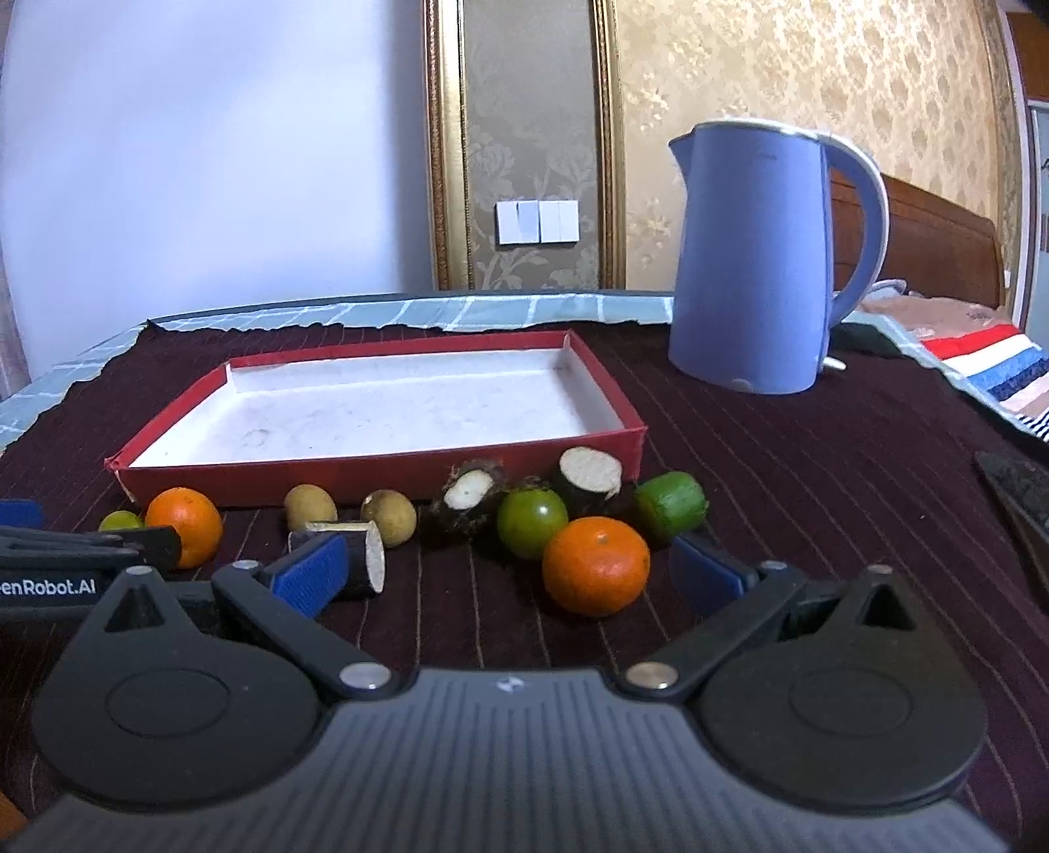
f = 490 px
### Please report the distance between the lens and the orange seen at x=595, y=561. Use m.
0.173

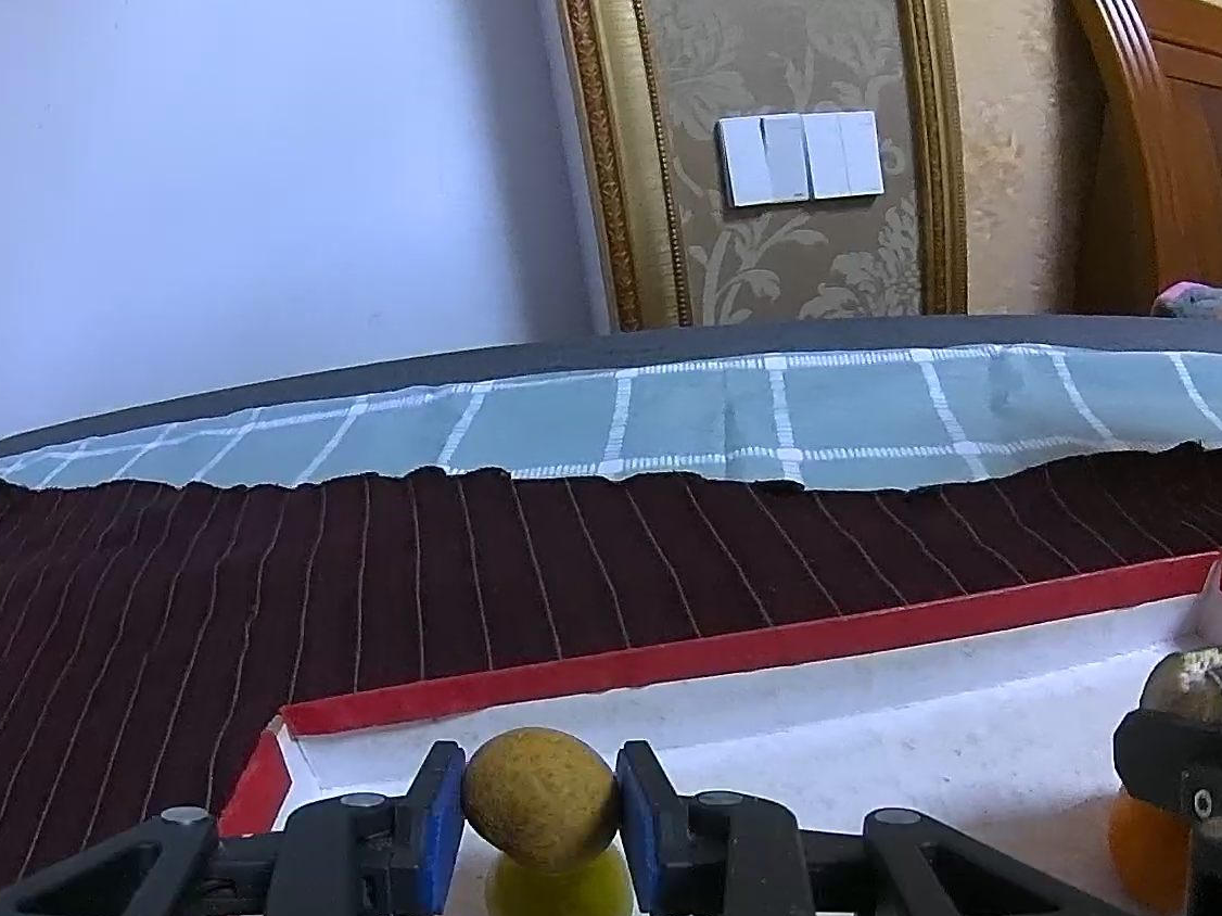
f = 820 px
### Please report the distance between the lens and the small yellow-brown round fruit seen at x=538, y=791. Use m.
0.134

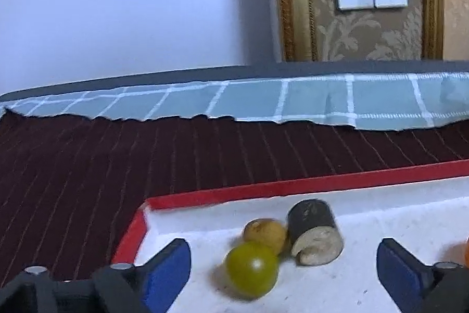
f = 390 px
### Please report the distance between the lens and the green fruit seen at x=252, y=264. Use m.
0.220

